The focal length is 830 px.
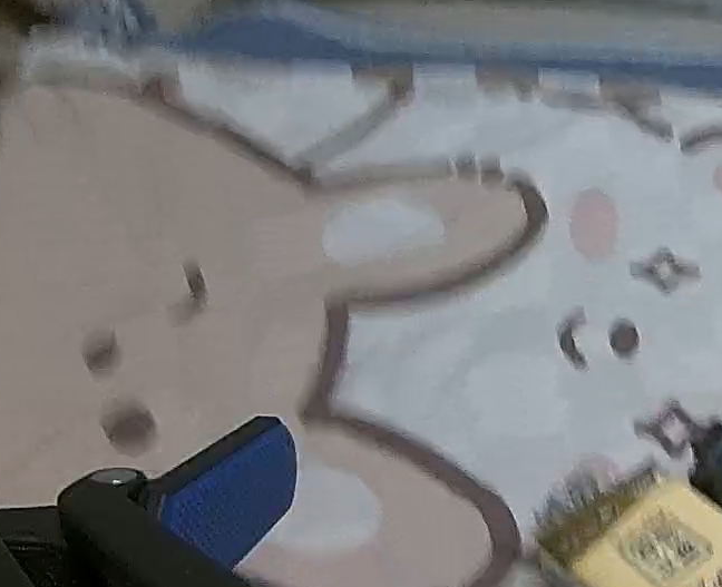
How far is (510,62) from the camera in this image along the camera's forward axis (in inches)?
21.41

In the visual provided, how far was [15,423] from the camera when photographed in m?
0.373

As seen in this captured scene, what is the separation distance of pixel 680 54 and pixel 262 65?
0.313 metres

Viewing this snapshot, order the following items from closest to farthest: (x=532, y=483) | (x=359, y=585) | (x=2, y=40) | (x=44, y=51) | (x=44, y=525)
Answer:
(x=44, y=525) < (x=359, y=585) < (x=532, y=483) < (x=44, y=51) < (x=2, y=40)

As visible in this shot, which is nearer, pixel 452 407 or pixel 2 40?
pixel 452 407

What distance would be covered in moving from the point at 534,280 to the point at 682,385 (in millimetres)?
95

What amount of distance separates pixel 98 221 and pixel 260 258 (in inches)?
3.96

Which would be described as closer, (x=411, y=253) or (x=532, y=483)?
(x=532, y=483)

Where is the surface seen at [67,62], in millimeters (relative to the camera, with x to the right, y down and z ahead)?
(-202, -146, 518)

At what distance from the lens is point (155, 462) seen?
0.360 metres

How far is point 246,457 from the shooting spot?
12.8cm

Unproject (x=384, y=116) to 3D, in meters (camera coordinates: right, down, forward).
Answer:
(0.013, -0.109, 0.509)

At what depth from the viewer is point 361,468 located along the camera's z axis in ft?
1.160

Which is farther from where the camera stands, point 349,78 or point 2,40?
point 2,40

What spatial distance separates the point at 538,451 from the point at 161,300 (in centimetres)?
20.8

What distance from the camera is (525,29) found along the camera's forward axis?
62.3 centimetres

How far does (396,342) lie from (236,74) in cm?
22.8

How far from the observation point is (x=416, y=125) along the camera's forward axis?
502 mm

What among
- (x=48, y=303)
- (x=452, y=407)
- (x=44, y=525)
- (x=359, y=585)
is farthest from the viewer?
(x=48, y=303)

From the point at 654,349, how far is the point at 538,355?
5.7 centimetres

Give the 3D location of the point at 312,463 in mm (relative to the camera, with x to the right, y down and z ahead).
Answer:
(-23, 73, 356)

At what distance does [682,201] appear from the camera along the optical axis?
0.450 m

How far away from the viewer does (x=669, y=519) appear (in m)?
0.245
